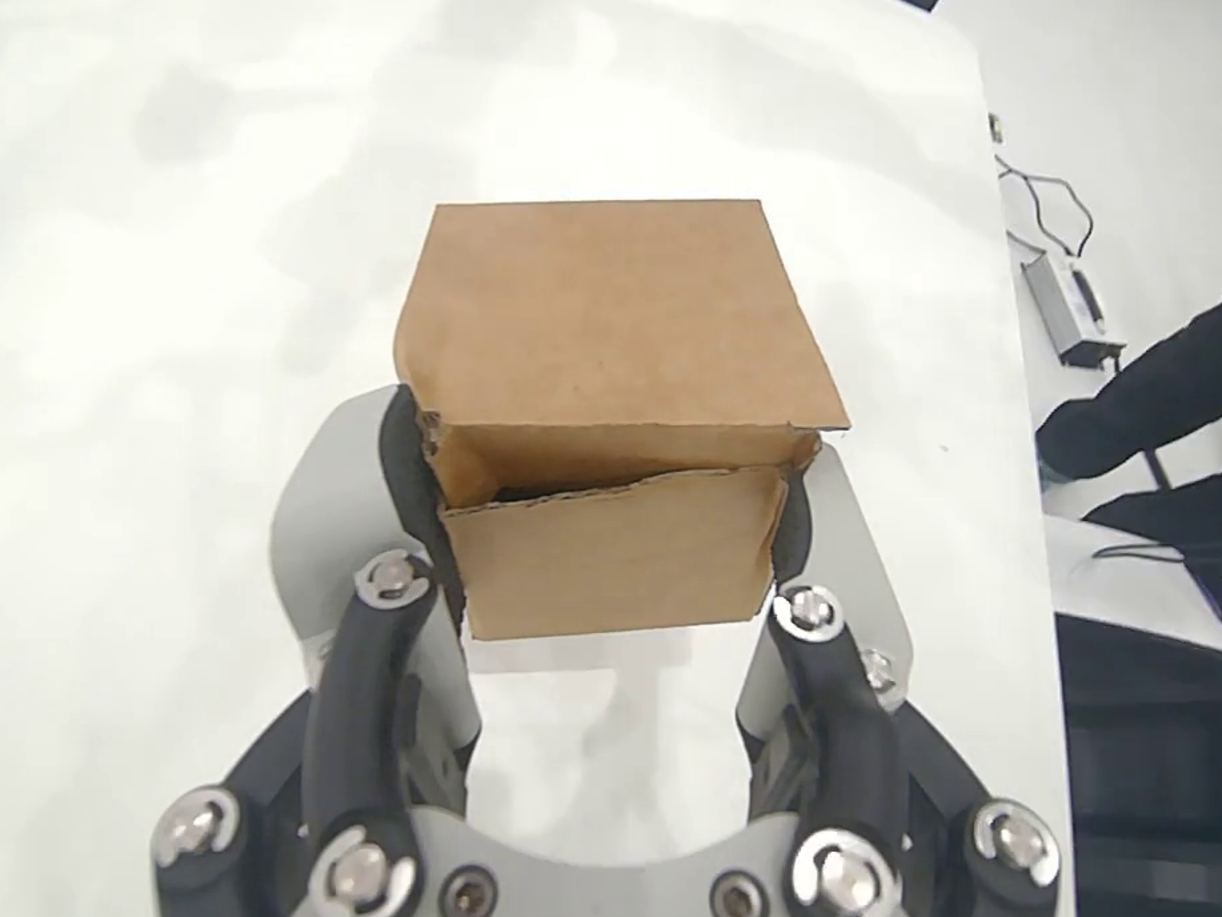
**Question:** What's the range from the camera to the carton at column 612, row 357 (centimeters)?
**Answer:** Maybe 11.5 cm.

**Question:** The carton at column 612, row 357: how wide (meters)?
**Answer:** It's about 0.072 m across.

